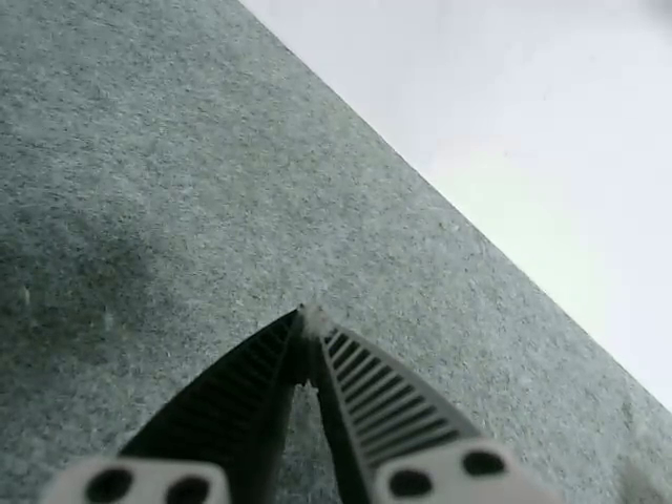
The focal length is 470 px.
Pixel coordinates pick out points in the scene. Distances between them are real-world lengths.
What is the Euclidean distance between pixel column 496, row 307 and pixel column 101, row 370?
0.293 m
How far away does pixel column 124, row 171 sit from the point where this was shot?
0.273 m
Are the camera and pixel column 465, row 24 more than 0.18 m apart? Yes or no?
Yes
Guess how far pixel column 93, row 139 is from the lens.
0.275 m
Checking: how far is pixel column 392, row 488 from my camera right now?
0.071 m
At what distance from the camera does pixel column 101, row 370 appear?
0.207 m
i need the depth for pixel column 411, row 295
0.339 m
Depth estimate for pixel column 496, row 307, please.
0.385 m
